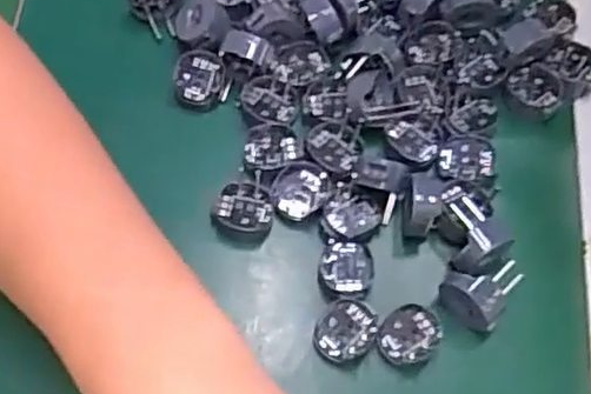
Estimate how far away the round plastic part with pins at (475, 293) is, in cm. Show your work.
Endpoints: (512, 259), (469, 331)
Physical span: about 3.8 cm
Apparent span = sqrt((512 - 469)^2 + (331 - 259)^2) = 84 px
Focal length: about 780 px
Distance = focal length * physical span / apparent span = 780 * 3.8 / 84 = 35.3 cm
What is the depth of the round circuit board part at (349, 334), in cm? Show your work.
Endpoints: (345, 300), (345, 368)
Physical span: about 3.0 cm
Apparent span = 368 - 300 = 68 px
Distance = focal length * physical span / apparent span = 780 * 3.0 / 68 = 34.4 cm
